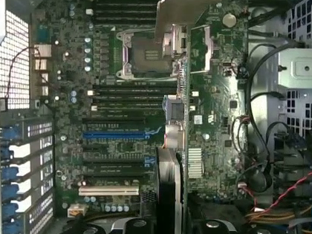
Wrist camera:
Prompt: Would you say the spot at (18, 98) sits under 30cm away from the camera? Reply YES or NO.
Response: NO.

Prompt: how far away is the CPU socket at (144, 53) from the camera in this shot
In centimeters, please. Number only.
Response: 42.4

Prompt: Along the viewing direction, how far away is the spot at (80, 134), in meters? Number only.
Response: 0.429

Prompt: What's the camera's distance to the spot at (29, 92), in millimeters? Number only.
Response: 388

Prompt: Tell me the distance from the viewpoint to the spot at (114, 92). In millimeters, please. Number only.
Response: 426

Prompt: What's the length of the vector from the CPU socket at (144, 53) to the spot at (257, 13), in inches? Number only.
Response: 7.2

